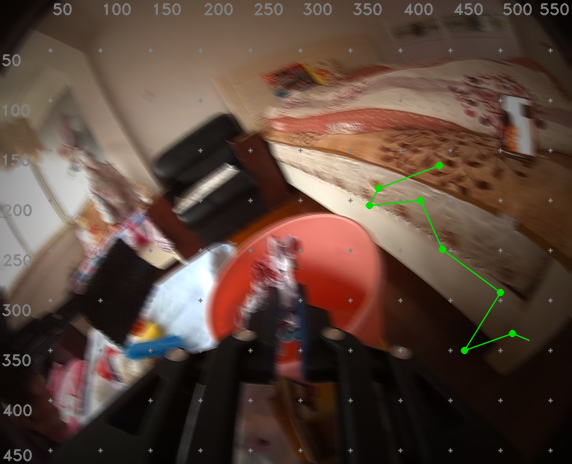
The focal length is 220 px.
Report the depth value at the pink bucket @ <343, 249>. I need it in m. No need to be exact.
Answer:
0.3 meters
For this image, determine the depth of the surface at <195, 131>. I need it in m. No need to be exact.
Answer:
1.6 meters
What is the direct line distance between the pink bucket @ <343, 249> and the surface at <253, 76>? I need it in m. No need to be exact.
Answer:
1.9 meters
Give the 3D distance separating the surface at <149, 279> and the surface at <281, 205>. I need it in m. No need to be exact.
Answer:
1.4 meters
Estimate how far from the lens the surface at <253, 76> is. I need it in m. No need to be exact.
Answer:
1.5 meters
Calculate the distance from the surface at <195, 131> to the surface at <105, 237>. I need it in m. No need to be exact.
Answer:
1.2 meters
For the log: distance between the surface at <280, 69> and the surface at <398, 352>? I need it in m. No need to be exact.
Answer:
2.1 meters
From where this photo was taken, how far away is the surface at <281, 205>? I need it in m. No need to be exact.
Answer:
1.5 meters
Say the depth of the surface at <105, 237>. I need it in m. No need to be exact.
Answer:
1.4 meters
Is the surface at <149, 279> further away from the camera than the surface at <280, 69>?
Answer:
No
